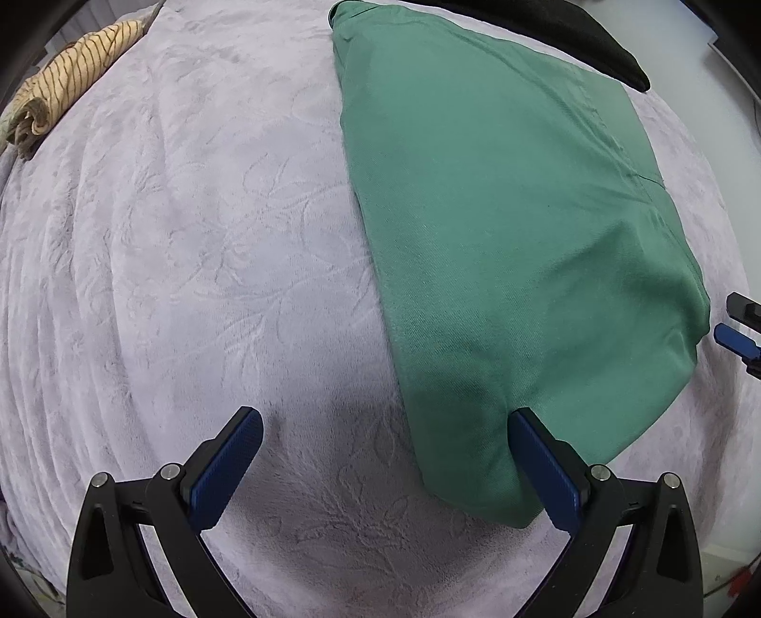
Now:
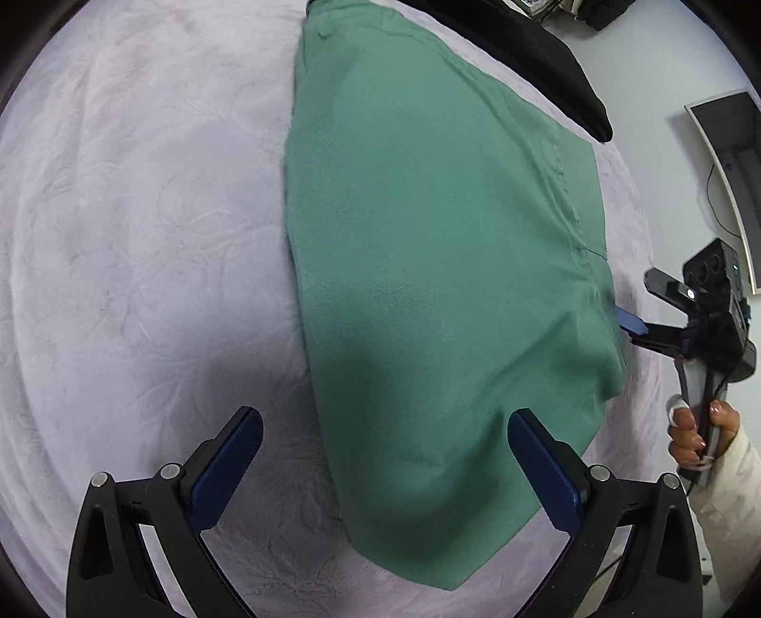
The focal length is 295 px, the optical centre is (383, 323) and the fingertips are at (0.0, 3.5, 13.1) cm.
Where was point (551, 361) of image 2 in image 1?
[615, 277]
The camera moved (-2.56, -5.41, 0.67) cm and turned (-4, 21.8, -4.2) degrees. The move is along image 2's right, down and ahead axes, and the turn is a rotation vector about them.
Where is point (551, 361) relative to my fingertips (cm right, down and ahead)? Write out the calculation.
Same point in image 1: (615, 277)
Lens distortion: too large to triangulate
Depth: about 15.8 cm
Right of the camera: about 10.2 cm
Down from the camera: about 2.3 cm
Offset = (right, down, depth) - fingertips = (10.2, 2.3, 15.8) - (0.0, 3.5, 13.1) = (10.2, -1.2, 2.7) cm
Would the fingertips close on that exact spot? no
